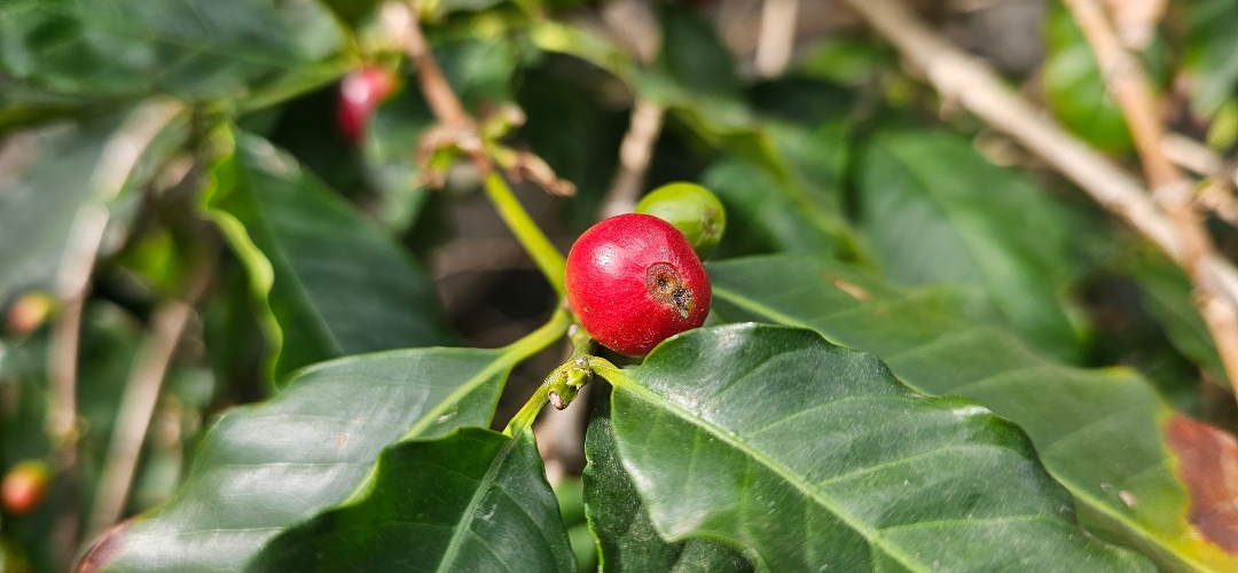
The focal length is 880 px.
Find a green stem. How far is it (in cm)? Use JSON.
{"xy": [526, 232], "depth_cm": 10.3}
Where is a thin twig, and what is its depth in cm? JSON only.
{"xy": [141, 402], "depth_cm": 16.5}
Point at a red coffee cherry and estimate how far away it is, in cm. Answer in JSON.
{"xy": [635, 283], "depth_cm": 7.7}
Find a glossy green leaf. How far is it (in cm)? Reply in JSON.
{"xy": [320, 264], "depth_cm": 11.5}
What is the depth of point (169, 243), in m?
0.182
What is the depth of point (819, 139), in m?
0.150
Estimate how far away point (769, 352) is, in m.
0.076
